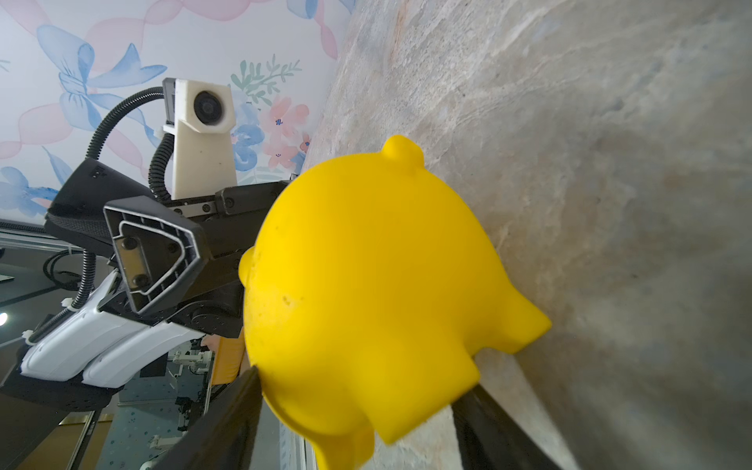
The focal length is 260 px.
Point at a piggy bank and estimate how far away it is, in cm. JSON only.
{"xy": [356, 216], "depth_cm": 8.4}
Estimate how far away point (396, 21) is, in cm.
25.7
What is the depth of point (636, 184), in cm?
8.3
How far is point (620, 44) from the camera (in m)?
0.093
